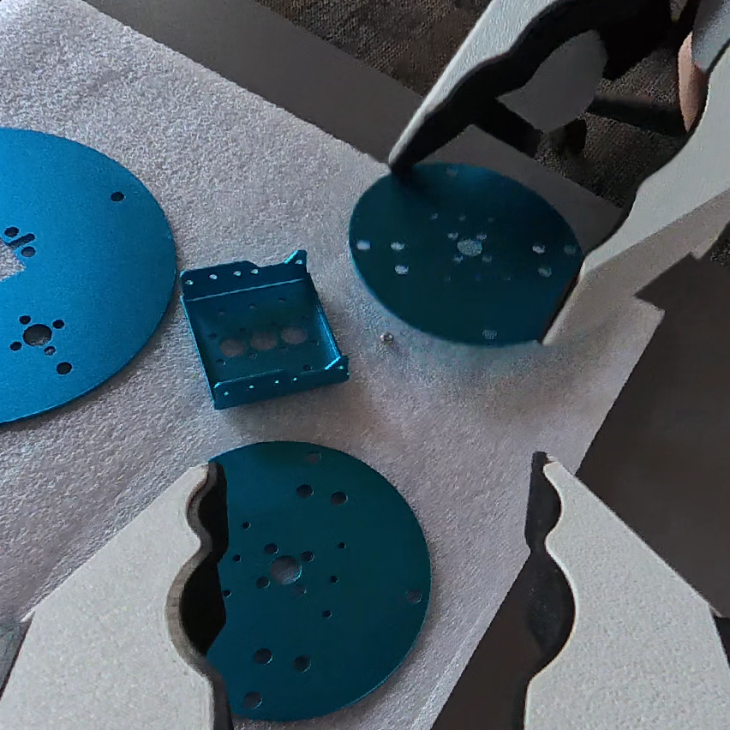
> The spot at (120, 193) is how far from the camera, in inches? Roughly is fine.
Estimated at 10 inches.
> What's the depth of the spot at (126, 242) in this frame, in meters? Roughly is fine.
I'd say 0.24 meters.
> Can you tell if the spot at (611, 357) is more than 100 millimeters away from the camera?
yes
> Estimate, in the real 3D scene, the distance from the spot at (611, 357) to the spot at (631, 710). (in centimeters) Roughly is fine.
It's about 18 centimeters.
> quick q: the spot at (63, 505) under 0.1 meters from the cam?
no
